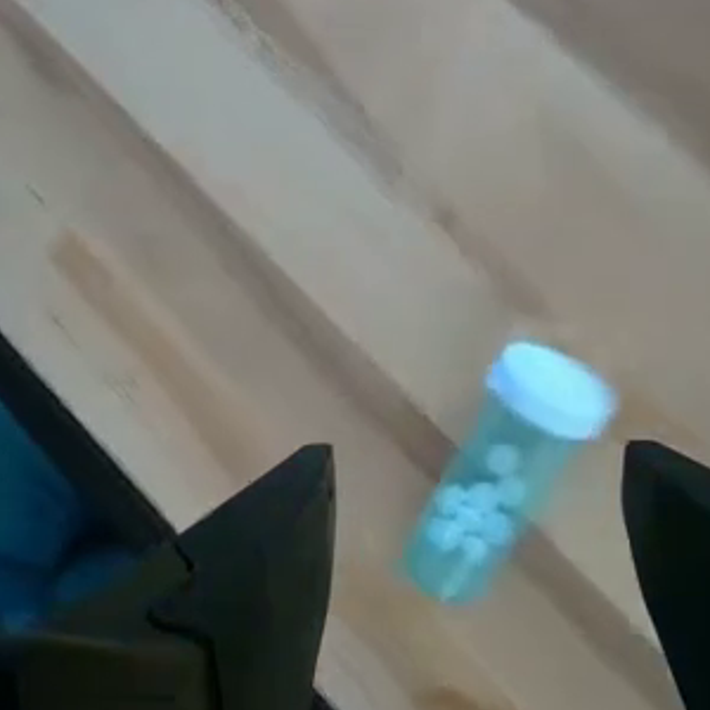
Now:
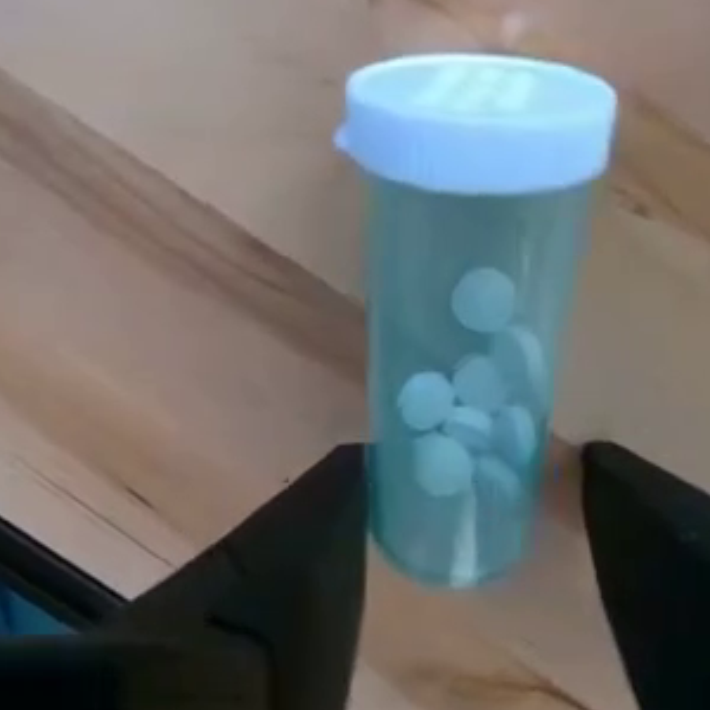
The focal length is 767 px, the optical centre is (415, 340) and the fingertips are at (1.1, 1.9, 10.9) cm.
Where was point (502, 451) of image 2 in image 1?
[483, 535]
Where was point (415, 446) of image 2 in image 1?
[435, 521]
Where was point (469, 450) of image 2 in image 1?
[463, 531]
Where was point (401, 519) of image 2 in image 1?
[427, 565]
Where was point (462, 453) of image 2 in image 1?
[459, 531]
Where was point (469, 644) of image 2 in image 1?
[474, 680]
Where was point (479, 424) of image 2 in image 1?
[473, 518]
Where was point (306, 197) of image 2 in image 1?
[456, 398]
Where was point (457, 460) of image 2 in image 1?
[456, 534]
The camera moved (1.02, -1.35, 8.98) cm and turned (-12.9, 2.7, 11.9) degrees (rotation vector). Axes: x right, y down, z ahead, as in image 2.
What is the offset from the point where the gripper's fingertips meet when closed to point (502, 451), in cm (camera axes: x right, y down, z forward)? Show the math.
Match in image 1: (483, 535)
Lens distortion: small
Corrected for the turn = (483, 535) rotated by (12.9, -2.7, -11.9) degrees = (465, 345)
Shift in y = 345 - 451 = -106 px
Pixels from centre = 345 - 340 = 5 px
Depth = (focal length · move down - pixels from centre · move ahead) / shift = (767 · (-1.35) - 5 · 8.98) / (-106) = (-1035.45 - 44.9) / (-106) = -1080.35 / (-106) = 10.2 cm
Right of the camera = (x - centre x) · depth / focal length = (502 - 415) · 10.2 / 767 = 1.2 cm
Down from the camera = (y - centre y) · depth / focal length = (451 - 340) · 10.2 / 767 = 1.5 cm
From the fingertips = (right, down, depth) - fingertips = (1.2, 1.5, 10.2) - (1.1, 1.9, 10.9) = (0.1, -0.4, -0.7) cm
Would closing now pinch that exact spot? yes
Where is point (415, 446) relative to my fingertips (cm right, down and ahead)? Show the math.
Match in image 1: (435, 521)
Lens distortion: small
Corrected for the turn = (435, 521) rotated by (12.9, -2.7, -11.9) degrees = (417, 342)
Shift in y = 342 - 446 = -104 px
Pixels from centre = 342 - 340 = 2 px
Depth = (focal length · move down - pixels from centre · move ahead) / shift = (767 · (-1.35) - 2 · 8.98) / (-104) = (-1035.45 - 17.96) / (-104) = -1053.41 / (-104) = 10.1 cm
Right of the camera = (x - centre x) · depth / focal length = (415 - 415) · 10.1 / 767 = 0.0 cm
Down from the camera = (y - centre y) · depth / focal length = (446 - 340) · 10.1 / 767 = 1.4 cm
From the fingertips = (right, down, depth) - fingertips = (0.0, 1.4, 10.1) - (1.1, 1.9, 10.9) = (-1.1, -0.5, -0.8) cm
Would closing now pinch that exact spot? yes
